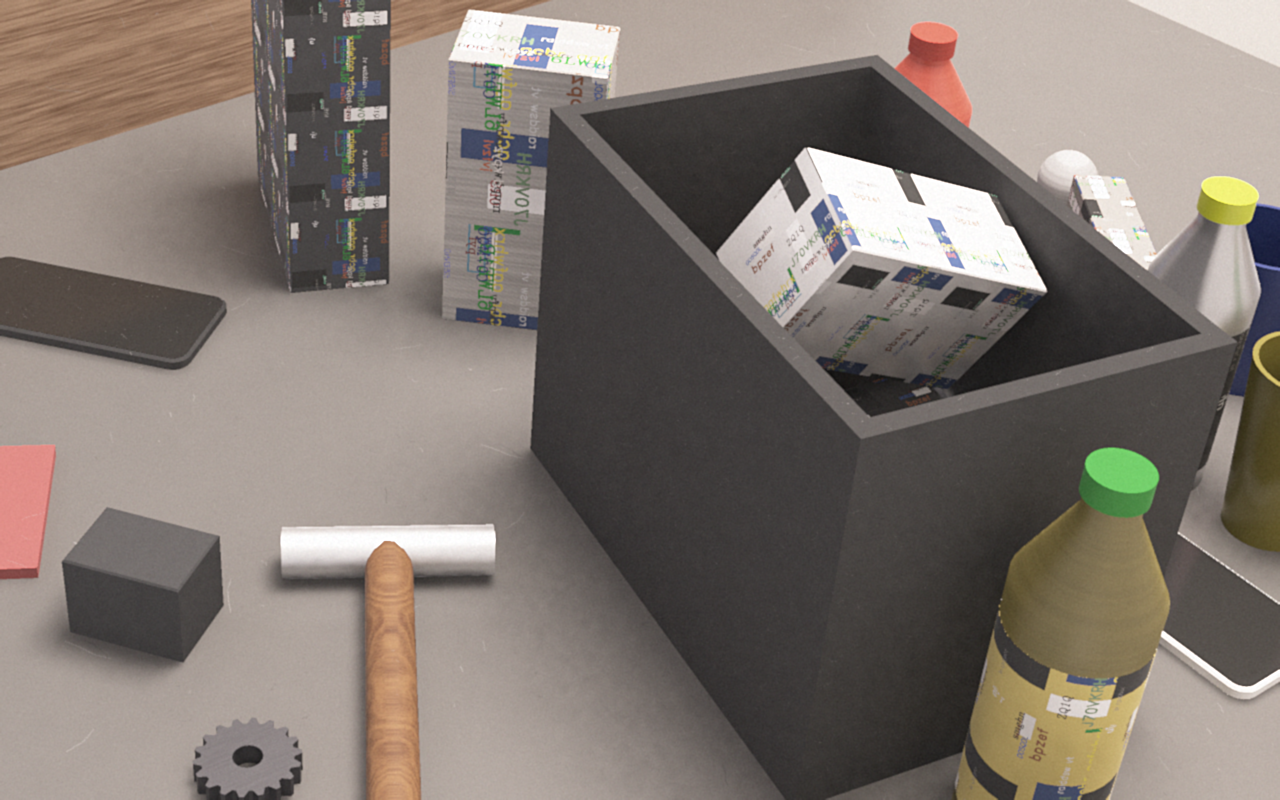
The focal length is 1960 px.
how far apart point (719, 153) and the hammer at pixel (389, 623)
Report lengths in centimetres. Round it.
~31 cm
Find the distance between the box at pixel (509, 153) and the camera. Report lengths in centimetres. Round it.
~116 cm
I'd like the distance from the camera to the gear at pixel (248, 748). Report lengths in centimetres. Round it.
~92 cm
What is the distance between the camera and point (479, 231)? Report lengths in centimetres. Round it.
~120 cm
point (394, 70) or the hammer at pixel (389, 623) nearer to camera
the hammer at pixel (389, 623)
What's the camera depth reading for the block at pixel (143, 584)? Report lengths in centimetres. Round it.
~95 cm
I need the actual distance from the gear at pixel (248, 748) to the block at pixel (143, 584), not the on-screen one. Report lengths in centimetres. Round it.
~10 cm
